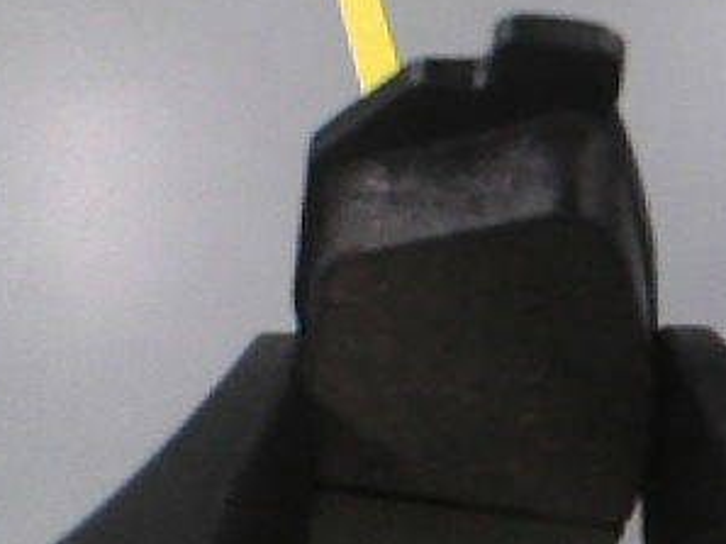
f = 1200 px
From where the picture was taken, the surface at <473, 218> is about 10.9 centimetres away.
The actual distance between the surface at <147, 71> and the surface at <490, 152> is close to 145.4 centimetres.
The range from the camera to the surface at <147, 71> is 152.2 centimetres.
